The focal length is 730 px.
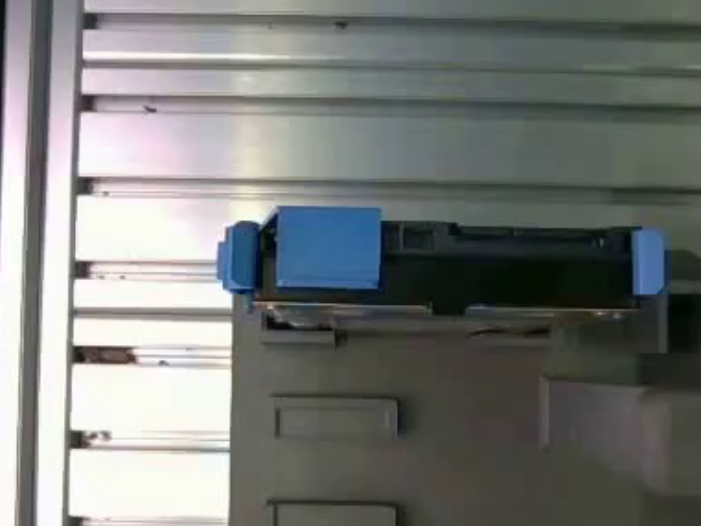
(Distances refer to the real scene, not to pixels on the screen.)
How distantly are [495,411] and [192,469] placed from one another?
142 millimetres

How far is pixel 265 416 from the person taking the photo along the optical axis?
1.042 feet

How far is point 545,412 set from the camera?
327mm

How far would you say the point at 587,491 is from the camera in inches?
12.70

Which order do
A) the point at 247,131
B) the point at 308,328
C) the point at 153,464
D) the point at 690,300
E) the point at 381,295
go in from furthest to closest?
1. the point at 247,131
2. the point at 153,464
3. the point at 690,300
4. the point at 308,328
5. the point at 381,295

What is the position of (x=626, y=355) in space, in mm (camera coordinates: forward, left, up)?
(329, -125, -42)

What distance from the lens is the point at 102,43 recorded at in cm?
35.8

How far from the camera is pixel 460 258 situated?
188 mm

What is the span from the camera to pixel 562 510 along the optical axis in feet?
1.055

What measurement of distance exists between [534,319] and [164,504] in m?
0.202

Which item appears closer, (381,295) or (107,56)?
(381,295)

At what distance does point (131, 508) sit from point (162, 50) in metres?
0.217

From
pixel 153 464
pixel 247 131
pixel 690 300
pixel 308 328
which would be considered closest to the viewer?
pixel 308 328

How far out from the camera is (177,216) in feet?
1.139

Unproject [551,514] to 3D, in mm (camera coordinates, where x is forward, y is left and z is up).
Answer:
(321, -91, -113)

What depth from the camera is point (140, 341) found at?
340mm

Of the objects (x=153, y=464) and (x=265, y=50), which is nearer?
(x=153, y=464)

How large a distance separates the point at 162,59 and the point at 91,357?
0.480ft

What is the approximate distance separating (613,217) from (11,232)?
28.4 cm

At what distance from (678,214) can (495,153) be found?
0.091 meters

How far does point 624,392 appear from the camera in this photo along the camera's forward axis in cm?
22.4

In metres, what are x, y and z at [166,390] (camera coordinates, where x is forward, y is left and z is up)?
(0.336, 0.086, -0.060)

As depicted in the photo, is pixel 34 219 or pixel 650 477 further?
pixel 34 219
